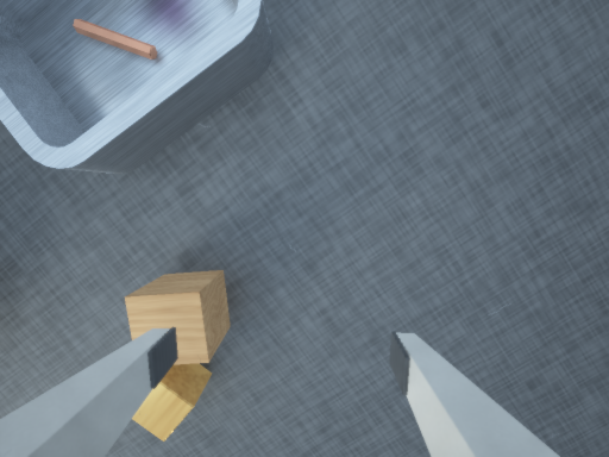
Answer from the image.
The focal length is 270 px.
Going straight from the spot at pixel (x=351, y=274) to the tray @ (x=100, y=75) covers 14.7 cm.
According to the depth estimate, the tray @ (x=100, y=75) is 12.3 cm from the camera.
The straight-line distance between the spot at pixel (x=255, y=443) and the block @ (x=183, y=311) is 9.7 cm.
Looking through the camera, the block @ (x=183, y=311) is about 10.9 cm away.
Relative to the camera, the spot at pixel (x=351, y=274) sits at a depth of 13.6 cm.
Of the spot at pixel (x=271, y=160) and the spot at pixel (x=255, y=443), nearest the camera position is the spot at pixel (x=271, y=160).
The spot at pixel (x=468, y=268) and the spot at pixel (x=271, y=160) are 10.9 cm apart.
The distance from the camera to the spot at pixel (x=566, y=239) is 13.1 cm.
